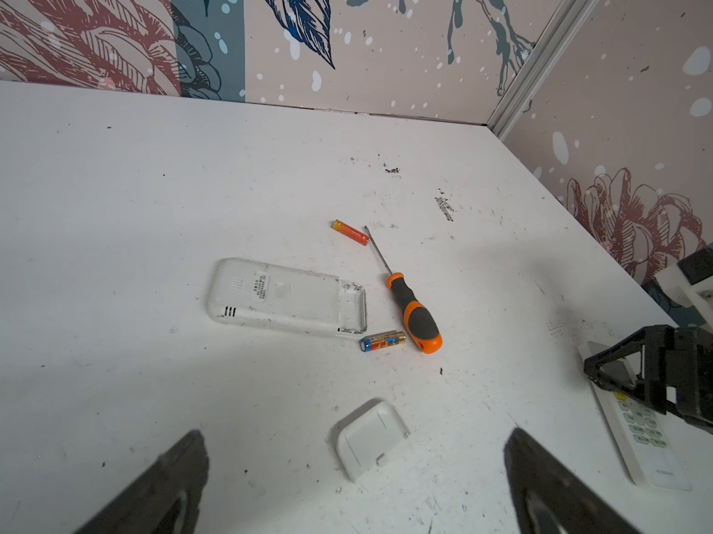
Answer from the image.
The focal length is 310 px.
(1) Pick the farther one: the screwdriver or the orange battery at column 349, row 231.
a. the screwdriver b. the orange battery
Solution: b
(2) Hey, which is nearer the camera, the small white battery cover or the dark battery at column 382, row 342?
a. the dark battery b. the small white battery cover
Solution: b
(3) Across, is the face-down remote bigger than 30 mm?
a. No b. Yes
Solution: b
